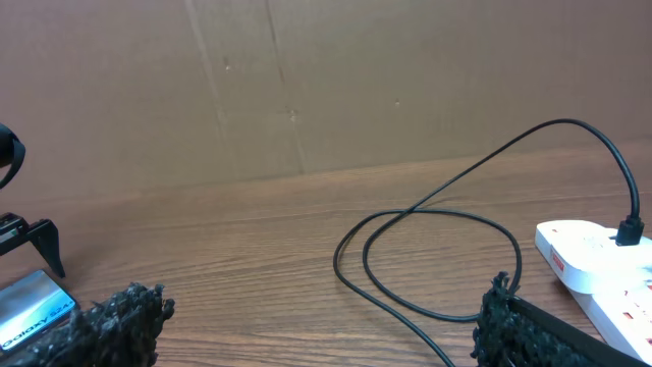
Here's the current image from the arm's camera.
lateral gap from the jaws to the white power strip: right by 214 millimeters
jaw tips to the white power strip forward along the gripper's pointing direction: 130 millimeters
